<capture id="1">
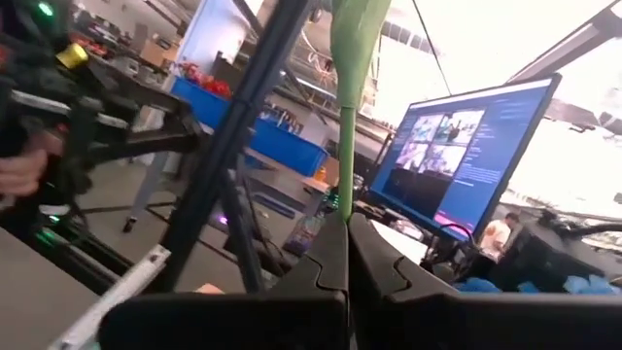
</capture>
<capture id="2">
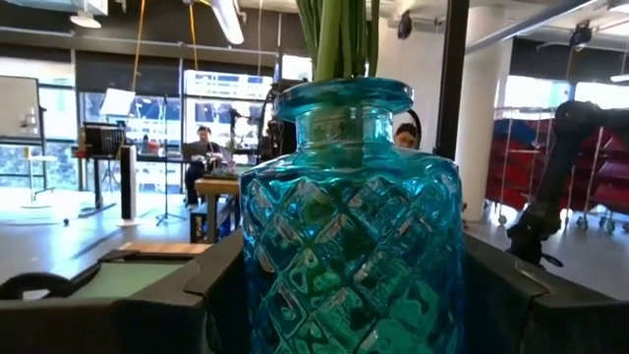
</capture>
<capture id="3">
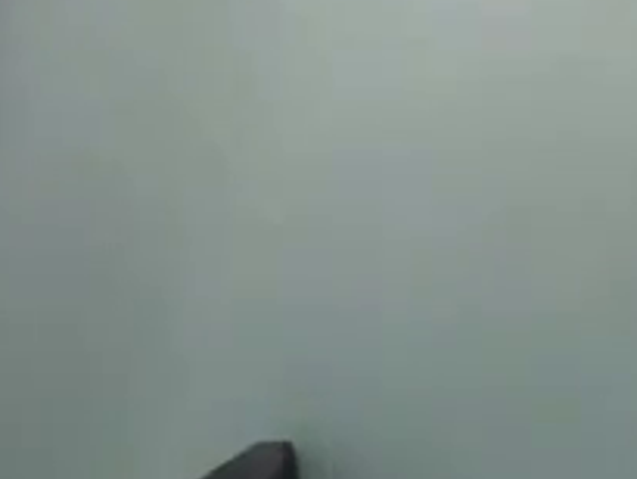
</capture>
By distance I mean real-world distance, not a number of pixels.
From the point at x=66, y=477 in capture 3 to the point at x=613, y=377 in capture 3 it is 2.2 inches.
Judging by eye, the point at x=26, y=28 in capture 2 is 145.9 inches from the camera.
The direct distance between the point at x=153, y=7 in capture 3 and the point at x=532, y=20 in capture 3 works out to 1.5 inches.
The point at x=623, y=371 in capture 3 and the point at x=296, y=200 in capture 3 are 1.4 inches apart.
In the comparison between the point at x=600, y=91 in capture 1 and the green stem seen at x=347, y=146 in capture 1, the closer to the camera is the green stem seen at x=347, y=146 in capture 1.
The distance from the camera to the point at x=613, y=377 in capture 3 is 3.8 inches.
